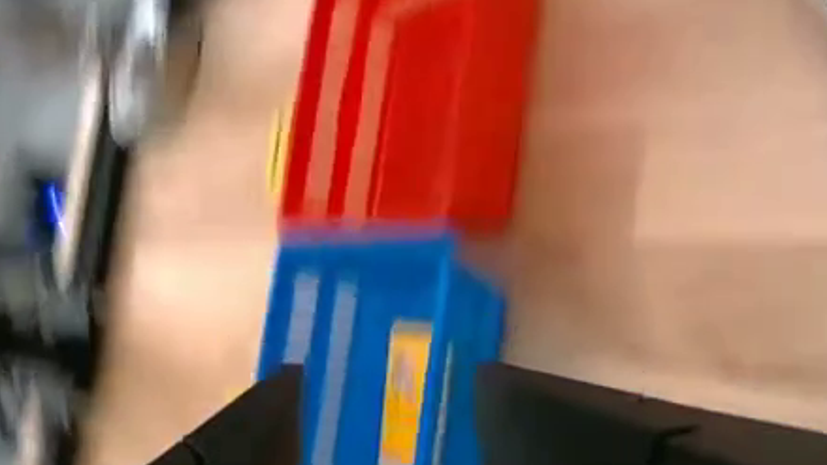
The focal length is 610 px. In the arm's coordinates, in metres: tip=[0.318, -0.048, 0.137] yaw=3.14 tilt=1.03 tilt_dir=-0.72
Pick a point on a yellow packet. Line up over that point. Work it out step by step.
Yellow packet: at (402, 394)
Spot straight below the gripper: (730, 413)
Gap right in the image ~ -0.122 m
Gap up in the image ~ 0.012 m
Image right, in the arm's axes = (cos(yaw), sin(yaw)) = (cos(3.14), sin(3.14)) = (-1.000, 0.002)
Image up, in the arm's axes = (-sin(yaw), cos(yaw)) = (-0.002, -1.000)
Move = gap right * image right + gap up * image up = -0.122 * (-1.000, 0.002) + 0.012 * (-0.002, -1.000) = (0.122, -0.012) m
Target = tip + move = (0.318, -0.048) + (0.122, -0.012) = (0.440, -0.060) m
Distance to move = sqrt(0.122**2 + (-0.012)**2) = 0.123 m
Lined up already (within 0.02 m)? 0.123 >= 0.02, so no
